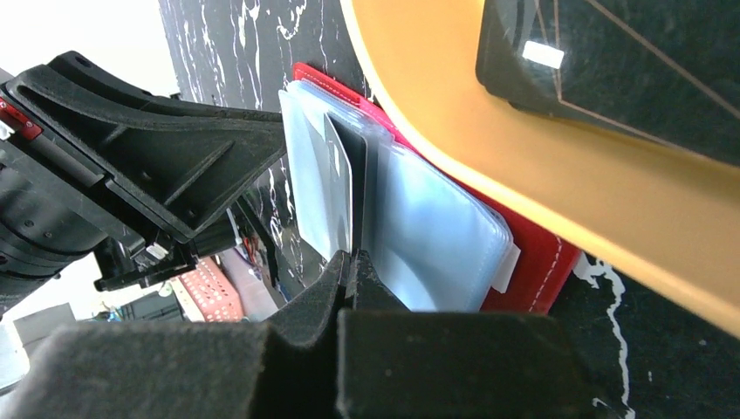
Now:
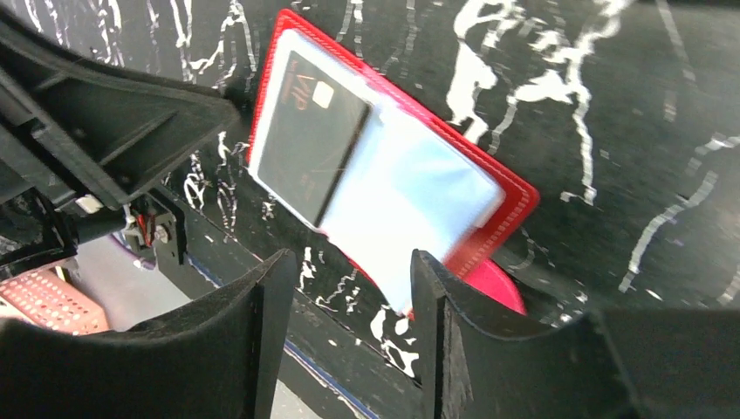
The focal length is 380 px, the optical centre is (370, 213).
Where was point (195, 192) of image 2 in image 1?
[277, 233]
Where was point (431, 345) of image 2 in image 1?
on the gripper
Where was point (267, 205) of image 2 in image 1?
[321, 266]
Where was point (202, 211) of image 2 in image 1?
[283, 251]
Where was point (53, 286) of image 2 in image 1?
[208, 268]
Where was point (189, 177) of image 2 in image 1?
[272, 219]
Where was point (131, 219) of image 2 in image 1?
[239, 241]
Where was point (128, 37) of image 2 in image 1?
[230, 91]
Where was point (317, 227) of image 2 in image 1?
hidden
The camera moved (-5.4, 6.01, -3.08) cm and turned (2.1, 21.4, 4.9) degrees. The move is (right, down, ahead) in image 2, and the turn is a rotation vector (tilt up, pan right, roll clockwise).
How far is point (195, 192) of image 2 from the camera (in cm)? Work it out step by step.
Same point in image 1: (277, 233)
Lens distortion: small
Corrected for the turn = (277, 233) rotated by (-2.1, -21.4, -4.9) degrees = (105, 269)
Disparity in x = 105 − 195 = -90 px
Pixels from centre = 105 − 370 = -265 px
Depth = (focal length × move right − pixels from centre × move ahead) / disparity = (380 × (-5.4) − (-265) × (-3.08)) / (-90) = (-2052 − 816.2) / (-90) = -2868.2 / (-90) = 31.9 cm
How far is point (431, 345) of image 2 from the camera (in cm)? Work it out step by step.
Same point in image 1: it moves with the camera, so can't triangulate
Depth by eye ≈ 10.1 cm
